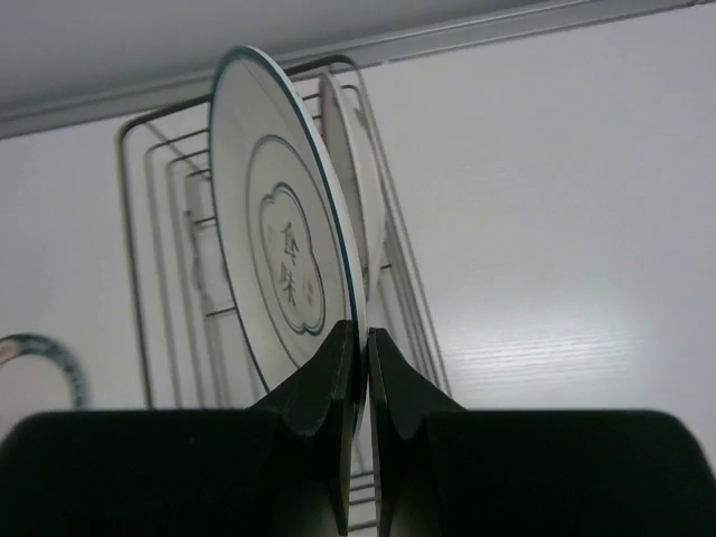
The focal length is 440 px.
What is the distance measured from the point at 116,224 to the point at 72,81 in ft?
0.728

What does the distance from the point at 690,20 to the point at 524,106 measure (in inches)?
8.21

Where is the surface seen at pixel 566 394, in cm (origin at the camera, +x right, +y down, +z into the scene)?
(19.4, 11.7, 42.4)

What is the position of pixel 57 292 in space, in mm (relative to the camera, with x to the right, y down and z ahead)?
(-381, 23, 538)

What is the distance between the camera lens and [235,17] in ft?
1.725

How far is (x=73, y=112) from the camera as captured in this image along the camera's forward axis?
60.3 cm

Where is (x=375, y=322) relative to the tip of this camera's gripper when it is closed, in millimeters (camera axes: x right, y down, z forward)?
(12, 30, 316)

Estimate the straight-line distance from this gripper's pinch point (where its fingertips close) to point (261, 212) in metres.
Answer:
0.104

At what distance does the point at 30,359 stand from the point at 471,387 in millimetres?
509

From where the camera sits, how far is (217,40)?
0.556m

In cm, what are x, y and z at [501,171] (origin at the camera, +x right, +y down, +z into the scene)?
(15.0, -11.3, 48.4)

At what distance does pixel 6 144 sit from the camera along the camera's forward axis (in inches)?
23.77

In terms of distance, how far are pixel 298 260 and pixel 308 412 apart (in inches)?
5.11

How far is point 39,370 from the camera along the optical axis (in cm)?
51.2

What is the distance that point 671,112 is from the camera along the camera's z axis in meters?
0.470

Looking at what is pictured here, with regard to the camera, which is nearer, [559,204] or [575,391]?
[575,391]

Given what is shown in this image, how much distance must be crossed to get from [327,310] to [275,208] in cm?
5.8

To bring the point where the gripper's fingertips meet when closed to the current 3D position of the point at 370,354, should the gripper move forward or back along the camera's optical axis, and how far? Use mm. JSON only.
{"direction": "back", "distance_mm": 32}

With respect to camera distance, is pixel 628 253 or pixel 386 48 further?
pixel 386 48

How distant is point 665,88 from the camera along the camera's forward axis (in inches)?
18.79

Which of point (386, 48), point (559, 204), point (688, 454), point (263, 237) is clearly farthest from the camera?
point (386, 48)

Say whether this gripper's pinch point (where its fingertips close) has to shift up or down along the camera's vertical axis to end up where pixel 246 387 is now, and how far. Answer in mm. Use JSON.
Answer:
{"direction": "down", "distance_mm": 101}

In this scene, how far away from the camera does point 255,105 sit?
0.193m

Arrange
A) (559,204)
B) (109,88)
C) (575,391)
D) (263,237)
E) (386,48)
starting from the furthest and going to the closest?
(109,88) → (386,48) → (559,204) → (575,391) → (263,237)

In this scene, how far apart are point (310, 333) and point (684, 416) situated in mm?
391

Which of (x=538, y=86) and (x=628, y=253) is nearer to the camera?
(x=628, y=253)

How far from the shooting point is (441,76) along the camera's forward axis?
1.715 ft
